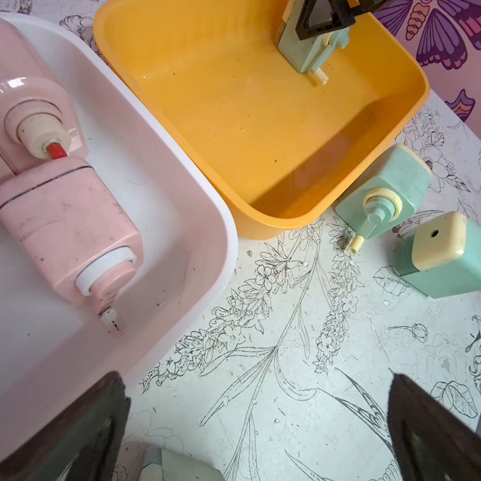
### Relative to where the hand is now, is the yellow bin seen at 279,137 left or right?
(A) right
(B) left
A

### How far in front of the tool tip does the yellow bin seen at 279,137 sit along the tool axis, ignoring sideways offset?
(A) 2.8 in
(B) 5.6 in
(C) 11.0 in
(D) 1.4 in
C

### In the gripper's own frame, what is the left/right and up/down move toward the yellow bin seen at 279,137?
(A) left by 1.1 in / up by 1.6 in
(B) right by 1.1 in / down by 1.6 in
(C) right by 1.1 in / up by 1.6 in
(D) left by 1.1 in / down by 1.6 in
C

